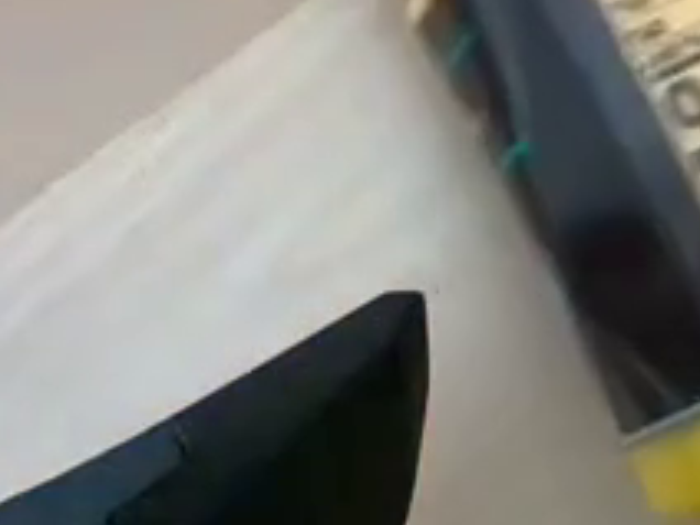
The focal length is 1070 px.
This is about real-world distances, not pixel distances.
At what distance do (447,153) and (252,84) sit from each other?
3.1 cm

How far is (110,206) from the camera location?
16.7 centimetres

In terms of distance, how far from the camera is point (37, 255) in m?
0.17

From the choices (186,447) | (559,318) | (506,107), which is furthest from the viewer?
(559,318)

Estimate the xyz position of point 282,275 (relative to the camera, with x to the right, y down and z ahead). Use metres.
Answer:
(-0.009, 0.002, 0.163)

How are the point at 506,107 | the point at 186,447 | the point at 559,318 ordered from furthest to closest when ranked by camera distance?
1. the point at 559,318
2. the point at 506,107
3. the point at 186,447

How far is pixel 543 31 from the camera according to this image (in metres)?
0.12

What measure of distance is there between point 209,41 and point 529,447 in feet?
0.26

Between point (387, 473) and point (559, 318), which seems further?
point (559, 318)

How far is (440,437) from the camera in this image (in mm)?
157

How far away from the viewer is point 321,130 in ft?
0.54

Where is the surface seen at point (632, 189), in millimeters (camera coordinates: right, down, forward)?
(31, -8, 113)

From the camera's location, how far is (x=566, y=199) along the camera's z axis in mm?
117

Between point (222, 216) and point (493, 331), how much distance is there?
43 mm

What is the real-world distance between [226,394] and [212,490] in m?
0.02

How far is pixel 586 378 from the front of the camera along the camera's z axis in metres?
0.16

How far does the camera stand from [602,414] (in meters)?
0.15

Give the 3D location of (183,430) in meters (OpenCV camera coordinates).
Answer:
(-0.011, 0.011, 0.080)

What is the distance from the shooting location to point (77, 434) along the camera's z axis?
163mm

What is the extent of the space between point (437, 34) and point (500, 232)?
0.04m

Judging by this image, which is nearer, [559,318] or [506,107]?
[506,107]

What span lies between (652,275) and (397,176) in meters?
0.06
